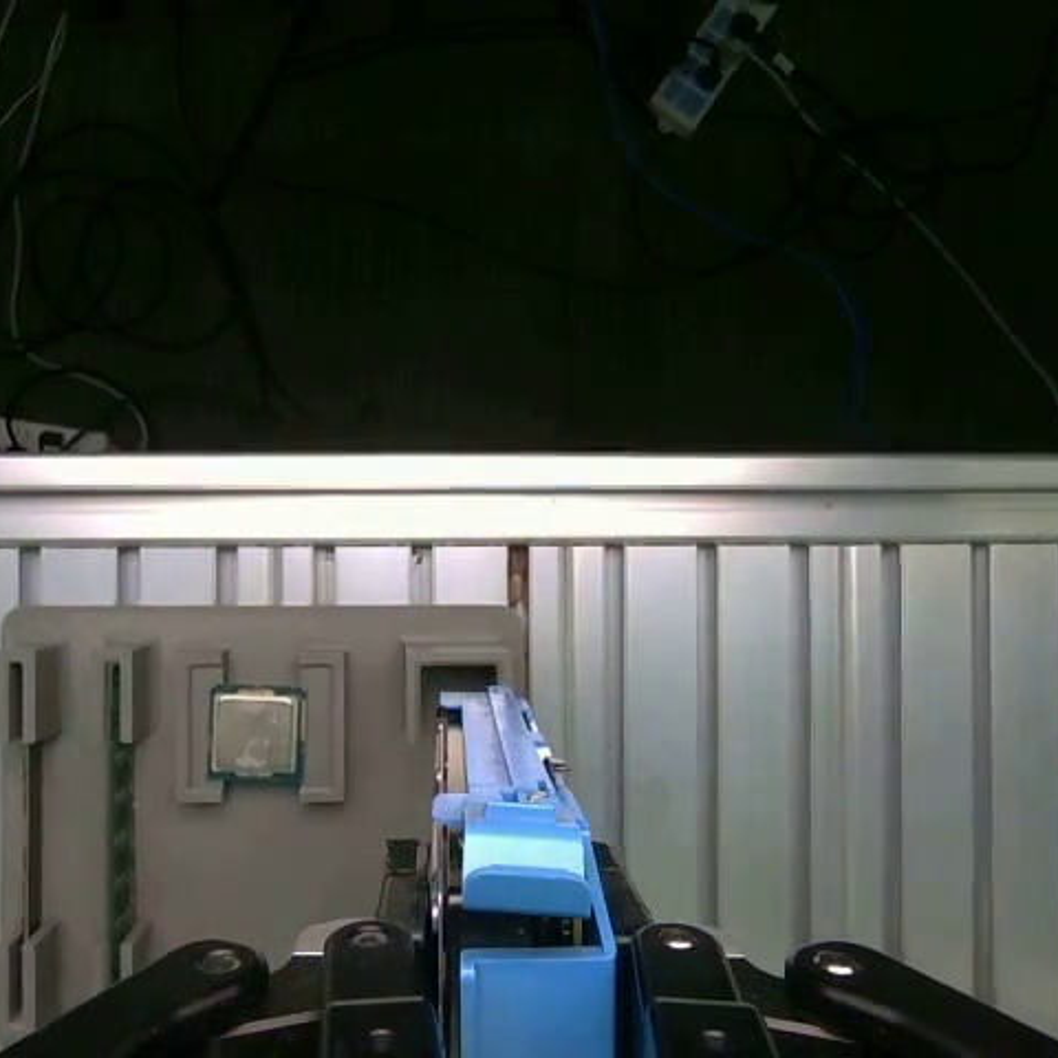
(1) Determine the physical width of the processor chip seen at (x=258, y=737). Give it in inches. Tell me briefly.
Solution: Looks like 1.4 inches.
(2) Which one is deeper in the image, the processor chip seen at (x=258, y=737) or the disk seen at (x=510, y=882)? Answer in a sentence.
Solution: The farther one is the processor chip.
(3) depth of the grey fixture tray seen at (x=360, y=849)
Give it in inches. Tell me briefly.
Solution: Somewhere near 13.7 inches.
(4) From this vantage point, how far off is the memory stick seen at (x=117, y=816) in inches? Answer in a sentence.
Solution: The depth is 13.0 inches.
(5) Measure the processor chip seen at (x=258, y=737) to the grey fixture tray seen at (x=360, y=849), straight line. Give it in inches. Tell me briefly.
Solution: roughly 2.5 inches
